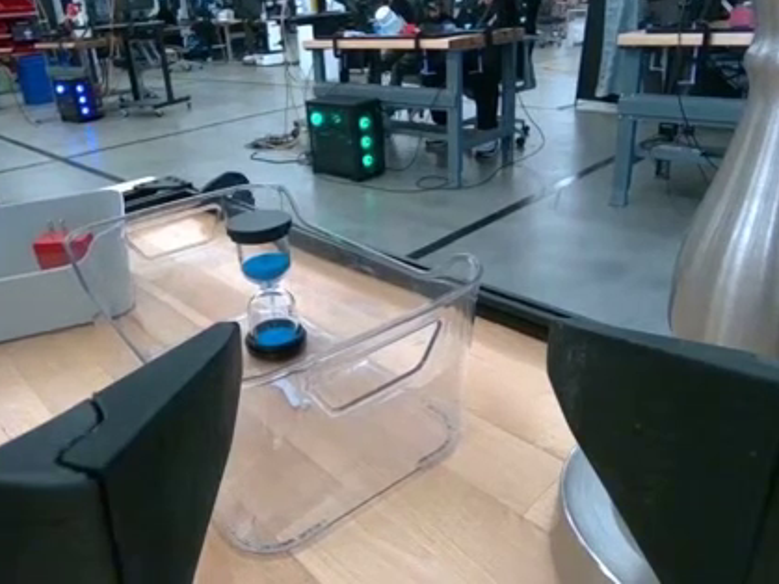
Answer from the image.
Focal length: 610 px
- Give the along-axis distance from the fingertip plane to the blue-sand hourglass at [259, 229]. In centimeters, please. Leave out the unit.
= 28.7
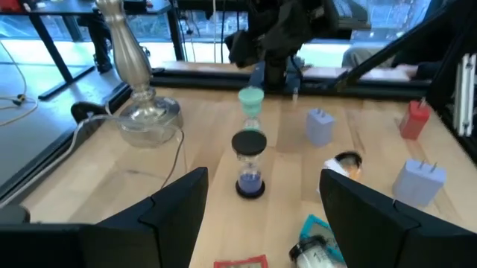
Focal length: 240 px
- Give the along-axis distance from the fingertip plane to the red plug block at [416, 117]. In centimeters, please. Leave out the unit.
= 31.6
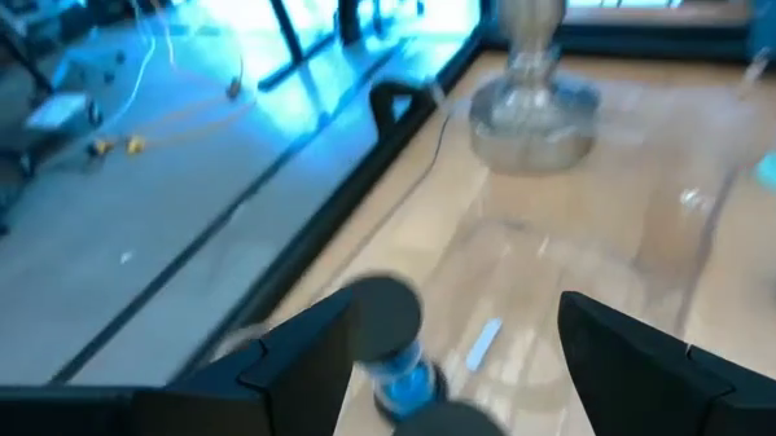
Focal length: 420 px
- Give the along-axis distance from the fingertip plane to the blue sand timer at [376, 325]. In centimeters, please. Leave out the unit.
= 6.5
